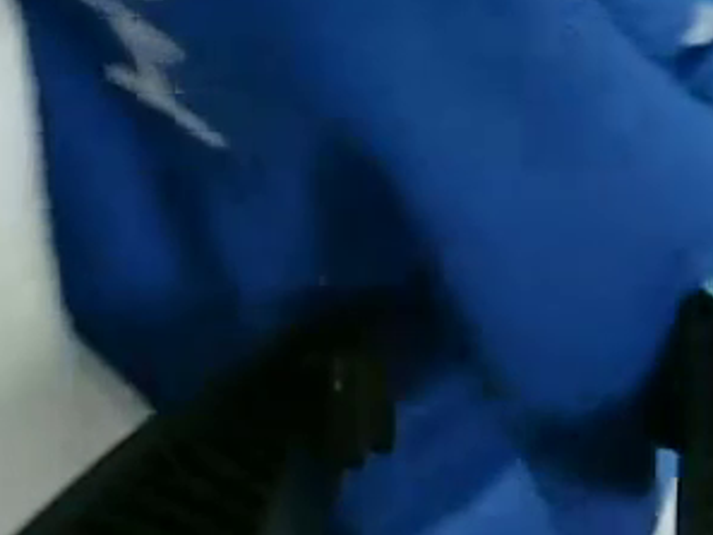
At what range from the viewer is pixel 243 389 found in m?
0.114

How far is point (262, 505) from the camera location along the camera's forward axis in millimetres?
99

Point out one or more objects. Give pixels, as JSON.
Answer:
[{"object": "blue shirt", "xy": [399, 3]}]

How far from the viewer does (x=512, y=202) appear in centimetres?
12.0

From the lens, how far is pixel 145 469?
0.102 metres

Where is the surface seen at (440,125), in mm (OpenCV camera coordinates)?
(9, -15, 118)

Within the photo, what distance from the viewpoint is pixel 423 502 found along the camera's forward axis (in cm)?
14.6

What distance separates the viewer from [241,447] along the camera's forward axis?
0.106m

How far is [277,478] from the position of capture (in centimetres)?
10.2

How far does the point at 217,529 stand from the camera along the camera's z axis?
0.096 meters
